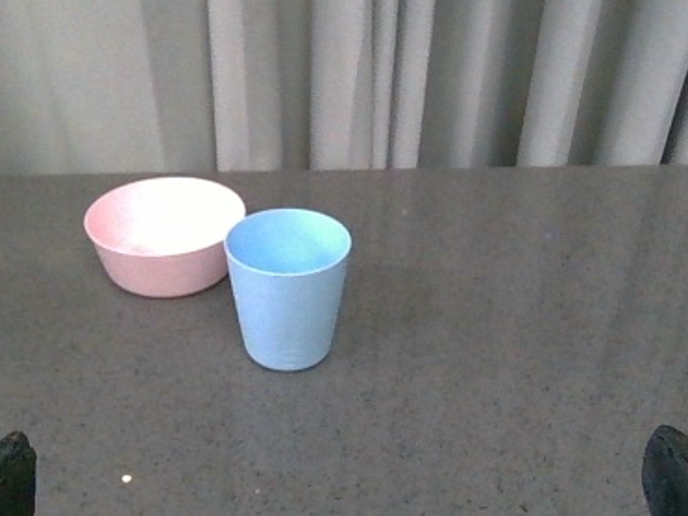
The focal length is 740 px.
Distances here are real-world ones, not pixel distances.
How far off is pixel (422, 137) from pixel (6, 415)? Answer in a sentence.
That's roughly 18.4 in.
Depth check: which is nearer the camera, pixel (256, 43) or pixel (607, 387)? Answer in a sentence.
The closer one is pixel (607, 387).
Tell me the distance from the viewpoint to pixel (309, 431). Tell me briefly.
Roughly 16.5 in from the viewpoint.
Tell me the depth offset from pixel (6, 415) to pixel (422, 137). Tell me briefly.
Close to 12.4 in.
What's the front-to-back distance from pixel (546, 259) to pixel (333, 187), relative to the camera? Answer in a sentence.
Pixel (333, 187) sits 3.9 in further back.
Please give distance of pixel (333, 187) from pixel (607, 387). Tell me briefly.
Somewhere around 12.6 in.
